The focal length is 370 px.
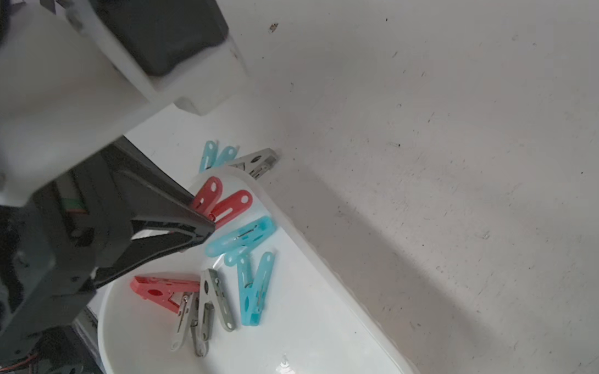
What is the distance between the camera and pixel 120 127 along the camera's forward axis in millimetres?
136

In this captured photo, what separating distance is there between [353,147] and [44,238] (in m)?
0.215

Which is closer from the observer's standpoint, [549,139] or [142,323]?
[549,139]

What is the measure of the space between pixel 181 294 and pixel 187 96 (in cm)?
21.0

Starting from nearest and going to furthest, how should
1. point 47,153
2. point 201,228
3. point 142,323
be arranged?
point 47,153, point 201,228, point 142,323

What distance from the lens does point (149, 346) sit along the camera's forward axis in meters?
0.282

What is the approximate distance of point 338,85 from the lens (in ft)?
1.073

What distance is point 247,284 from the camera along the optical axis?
11.67 inches

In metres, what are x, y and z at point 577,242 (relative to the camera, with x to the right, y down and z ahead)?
(0.171, 0.031, 0.207)

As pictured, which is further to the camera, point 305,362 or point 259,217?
point 259,217

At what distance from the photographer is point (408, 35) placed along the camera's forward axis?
314 millimetres

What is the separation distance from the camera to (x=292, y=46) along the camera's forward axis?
36.5 centimetres

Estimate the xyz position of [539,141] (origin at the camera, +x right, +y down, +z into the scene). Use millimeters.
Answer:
(162, -28, 238)

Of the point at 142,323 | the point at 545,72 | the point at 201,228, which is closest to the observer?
the point at 201,228

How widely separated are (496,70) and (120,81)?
0.249 m

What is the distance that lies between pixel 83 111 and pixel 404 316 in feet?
0.665

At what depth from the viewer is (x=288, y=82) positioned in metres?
0.352

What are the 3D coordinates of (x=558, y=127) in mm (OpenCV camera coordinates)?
(173, -37, 236)

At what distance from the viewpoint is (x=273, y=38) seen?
0.378 m

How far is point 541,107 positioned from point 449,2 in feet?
0.378

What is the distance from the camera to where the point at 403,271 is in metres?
0.247

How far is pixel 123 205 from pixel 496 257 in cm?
21.2
